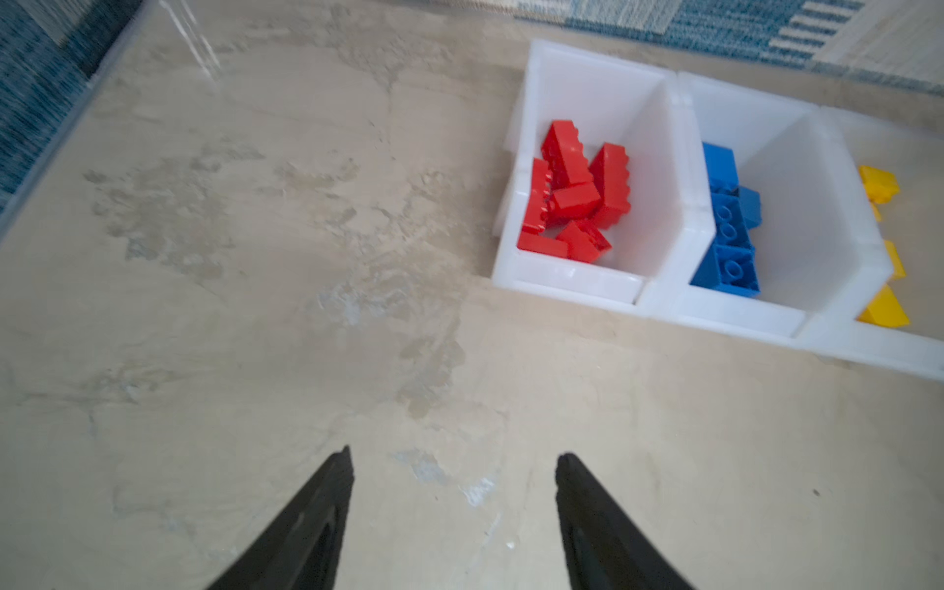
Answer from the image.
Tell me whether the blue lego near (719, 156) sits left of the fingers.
no
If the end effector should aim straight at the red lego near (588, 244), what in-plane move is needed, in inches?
right: 4 in / up: 0 in
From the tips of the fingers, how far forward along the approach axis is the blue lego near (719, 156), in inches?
10 in
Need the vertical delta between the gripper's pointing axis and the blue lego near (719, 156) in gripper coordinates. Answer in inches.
up: 2 in
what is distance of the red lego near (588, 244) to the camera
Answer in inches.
10 in
